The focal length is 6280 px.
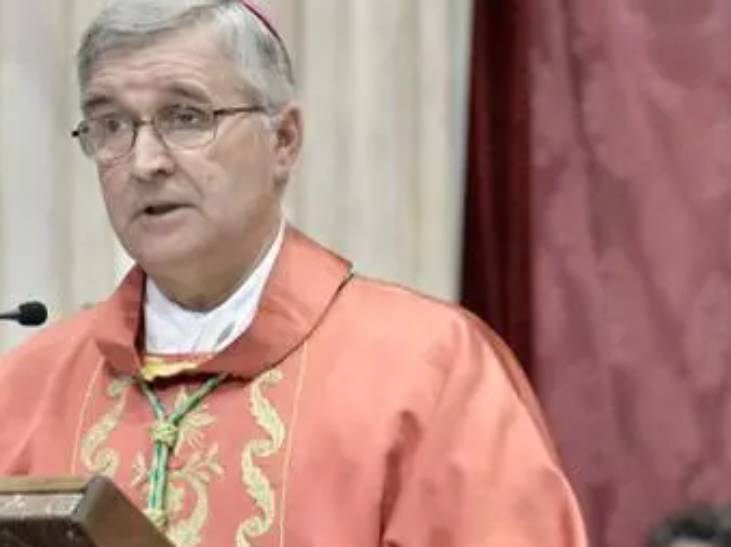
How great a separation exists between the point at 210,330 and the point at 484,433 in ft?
2.12

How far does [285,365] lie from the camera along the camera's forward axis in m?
8.02

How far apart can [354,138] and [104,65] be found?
4655 millimetres

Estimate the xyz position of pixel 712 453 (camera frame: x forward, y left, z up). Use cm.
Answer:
(1262, -70, -36)

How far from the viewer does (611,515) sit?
12587 millimetres

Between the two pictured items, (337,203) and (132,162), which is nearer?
(132,162)

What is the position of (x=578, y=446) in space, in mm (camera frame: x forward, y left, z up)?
(12630, -428, -348)

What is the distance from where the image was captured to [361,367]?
25.9ft

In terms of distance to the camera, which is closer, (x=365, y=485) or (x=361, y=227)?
(x=365, y=485)

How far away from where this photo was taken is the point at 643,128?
1264 centimetres

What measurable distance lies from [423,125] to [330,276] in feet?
13.8

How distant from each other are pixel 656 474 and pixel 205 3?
502 cm

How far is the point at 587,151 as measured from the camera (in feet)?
41.6

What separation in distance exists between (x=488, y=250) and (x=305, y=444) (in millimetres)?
4782

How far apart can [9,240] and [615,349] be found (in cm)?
124

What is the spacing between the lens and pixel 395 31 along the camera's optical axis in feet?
40.5

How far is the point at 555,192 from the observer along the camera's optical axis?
12.7 meters

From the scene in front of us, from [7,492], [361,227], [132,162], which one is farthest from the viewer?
[361,227]

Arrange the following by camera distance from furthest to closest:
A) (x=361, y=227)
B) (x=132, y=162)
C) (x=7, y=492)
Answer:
(x=361, y=227), (x=132, y=162), (x=7, y=492)

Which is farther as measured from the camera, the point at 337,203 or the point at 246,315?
the point at 337,203

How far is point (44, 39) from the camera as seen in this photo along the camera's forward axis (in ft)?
41.2

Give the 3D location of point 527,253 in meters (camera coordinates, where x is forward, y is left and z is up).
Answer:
(12.57, -0.32, 0.04)

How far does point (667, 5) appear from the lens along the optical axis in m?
12.7
